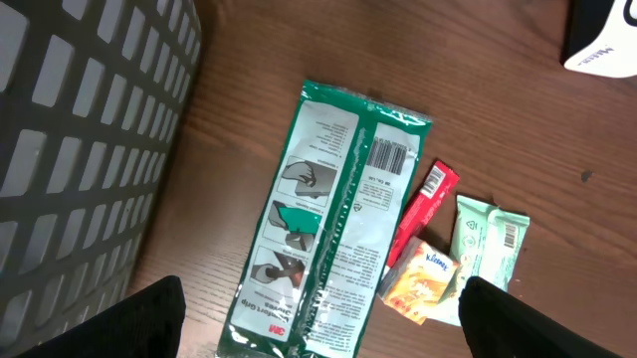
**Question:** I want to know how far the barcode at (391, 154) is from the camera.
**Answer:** 12.9 inches

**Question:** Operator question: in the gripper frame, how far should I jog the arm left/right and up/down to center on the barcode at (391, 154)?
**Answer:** 2.8 inches right, 2.0 inches down

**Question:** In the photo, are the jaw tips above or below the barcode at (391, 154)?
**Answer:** below

